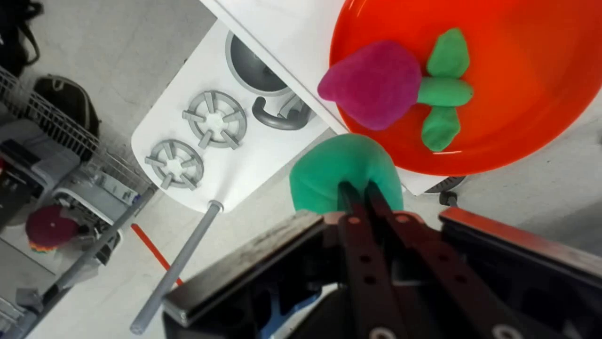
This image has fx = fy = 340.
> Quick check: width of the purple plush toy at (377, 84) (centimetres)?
5.7 cm
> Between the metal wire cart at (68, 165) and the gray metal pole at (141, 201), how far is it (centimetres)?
28.0 cm
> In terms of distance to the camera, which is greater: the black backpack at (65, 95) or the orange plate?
The black backpack
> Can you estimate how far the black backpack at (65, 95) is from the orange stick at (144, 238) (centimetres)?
69.2 cm
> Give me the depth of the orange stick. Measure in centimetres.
160.0 cm
